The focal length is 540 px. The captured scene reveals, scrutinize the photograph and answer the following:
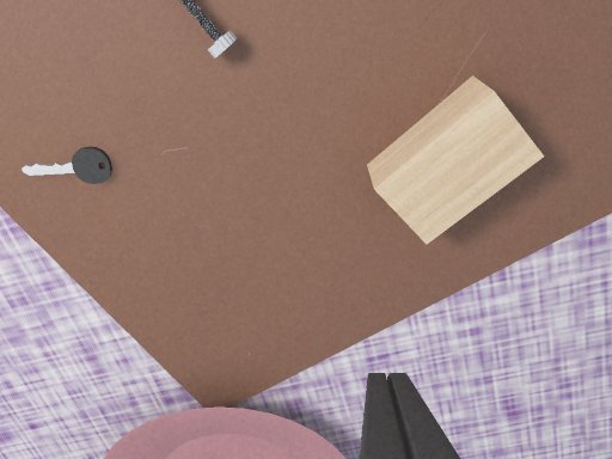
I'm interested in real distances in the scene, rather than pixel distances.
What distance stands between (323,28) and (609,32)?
5.46 inches

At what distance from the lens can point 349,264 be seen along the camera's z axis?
0.320 meters

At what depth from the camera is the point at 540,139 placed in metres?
0.285

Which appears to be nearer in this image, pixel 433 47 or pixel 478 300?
pixel 433 47

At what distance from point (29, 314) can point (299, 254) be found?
0.177 metres

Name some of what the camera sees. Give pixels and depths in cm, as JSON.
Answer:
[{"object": "key", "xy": [78, 165], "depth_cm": 28.8}, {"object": "block", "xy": [452, 160], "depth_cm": 25.4}, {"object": "bolt", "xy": [209, 29], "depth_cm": 25.1}]

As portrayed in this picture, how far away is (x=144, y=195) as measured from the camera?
0.982ft

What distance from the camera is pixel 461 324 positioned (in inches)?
13.53

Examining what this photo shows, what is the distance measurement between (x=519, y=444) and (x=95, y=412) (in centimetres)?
30.6

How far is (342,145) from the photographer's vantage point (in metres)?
0.286

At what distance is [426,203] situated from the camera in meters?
0.265

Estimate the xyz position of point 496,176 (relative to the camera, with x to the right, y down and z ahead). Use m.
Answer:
(0.092, -0.026, 0.258)

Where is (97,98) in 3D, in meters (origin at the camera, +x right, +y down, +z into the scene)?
(-0.107, -0.067, 0.275)

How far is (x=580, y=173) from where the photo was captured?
29.4cm

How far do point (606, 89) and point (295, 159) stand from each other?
0.163 metres

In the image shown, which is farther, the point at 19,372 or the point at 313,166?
the point at 19,372

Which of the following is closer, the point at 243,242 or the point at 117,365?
the point at 243,242

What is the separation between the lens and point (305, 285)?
0.327 m
